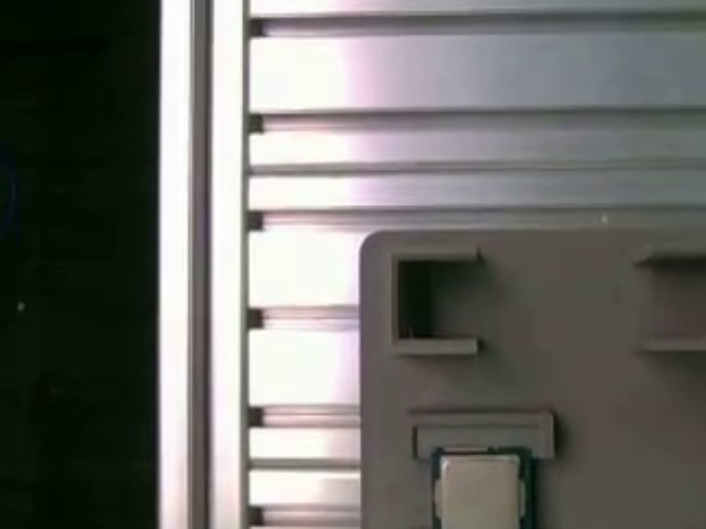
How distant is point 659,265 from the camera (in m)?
0.327

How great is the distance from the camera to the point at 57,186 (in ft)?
4.275

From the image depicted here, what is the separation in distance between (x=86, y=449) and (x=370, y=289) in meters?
1.025

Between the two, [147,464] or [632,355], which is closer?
[632,355]

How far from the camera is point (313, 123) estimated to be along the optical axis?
1.194 ft

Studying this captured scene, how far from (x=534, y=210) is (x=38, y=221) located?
109.2 centimetres

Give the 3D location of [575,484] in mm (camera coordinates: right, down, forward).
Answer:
(87, 86, 328)

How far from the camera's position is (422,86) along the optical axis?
355 millimetres

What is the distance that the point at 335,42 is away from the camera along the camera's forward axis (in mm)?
362

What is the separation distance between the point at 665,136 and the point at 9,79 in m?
1.181

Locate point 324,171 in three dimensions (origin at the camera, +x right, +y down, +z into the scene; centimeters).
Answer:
(-1.1, -3.8, 36.1)

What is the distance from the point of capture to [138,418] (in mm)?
1258

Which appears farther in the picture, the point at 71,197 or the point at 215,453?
the point at 71,197

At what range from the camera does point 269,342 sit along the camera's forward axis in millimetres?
359

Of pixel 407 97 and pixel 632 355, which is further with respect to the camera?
pixel 407 97

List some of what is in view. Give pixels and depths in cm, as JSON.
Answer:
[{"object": "fixture", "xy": [645, 412], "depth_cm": 32.5}, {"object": "cpu", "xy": [481, 499], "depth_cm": 32.0}]

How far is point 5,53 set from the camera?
1307mm

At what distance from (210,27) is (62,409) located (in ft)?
3.332
